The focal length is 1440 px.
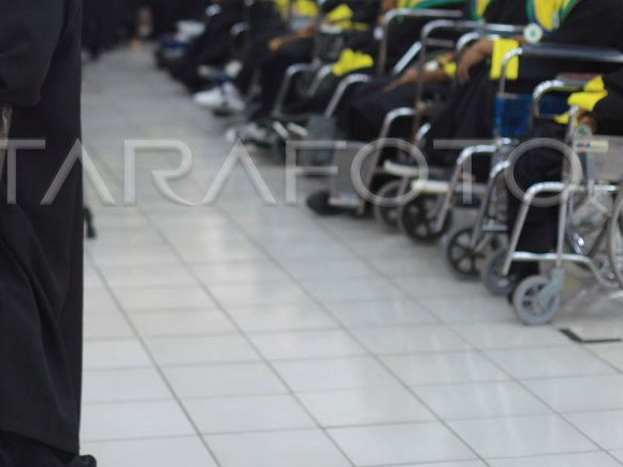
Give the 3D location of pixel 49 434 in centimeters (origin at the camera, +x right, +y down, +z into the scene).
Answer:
(-46, 35, 252)

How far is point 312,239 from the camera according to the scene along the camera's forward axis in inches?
213

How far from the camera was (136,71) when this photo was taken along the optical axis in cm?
1017

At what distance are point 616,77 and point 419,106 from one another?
3.42 feet

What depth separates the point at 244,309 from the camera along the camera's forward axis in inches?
177

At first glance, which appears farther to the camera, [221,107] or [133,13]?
[133,13]

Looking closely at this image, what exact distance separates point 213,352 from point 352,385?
0.47m

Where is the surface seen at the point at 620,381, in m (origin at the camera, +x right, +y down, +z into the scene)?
(0.81, 0.39, 3.89)

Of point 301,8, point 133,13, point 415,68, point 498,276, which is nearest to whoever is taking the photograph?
point 498,276

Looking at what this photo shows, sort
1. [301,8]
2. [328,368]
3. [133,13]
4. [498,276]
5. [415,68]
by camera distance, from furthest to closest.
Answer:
[133,13] → [301,8] → [415,68] → [498,276] → [328,368]

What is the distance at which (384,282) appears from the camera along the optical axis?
4.83 metres

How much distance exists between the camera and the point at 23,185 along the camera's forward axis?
98.9 inches

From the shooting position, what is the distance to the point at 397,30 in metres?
6.02

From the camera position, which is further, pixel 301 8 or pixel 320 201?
pixel 301 8

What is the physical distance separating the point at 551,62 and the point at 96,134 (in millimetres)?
3487

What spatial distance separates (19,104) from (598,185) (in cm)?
233

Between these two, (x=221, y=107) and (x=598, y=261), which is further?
(x=221, y=107)

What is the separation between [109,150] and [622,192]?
3.55m

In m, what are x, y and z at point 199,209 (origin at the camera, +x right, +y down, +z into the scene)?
(-0.46, -0.10, 5.92)

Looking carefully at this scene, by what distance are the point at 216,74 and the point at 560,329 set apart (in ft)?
15.5

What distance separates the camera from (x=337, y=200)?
5706 mm

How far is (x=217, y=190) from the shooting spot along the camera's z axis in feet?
20.6

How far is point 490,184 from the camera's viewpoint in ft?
15.0
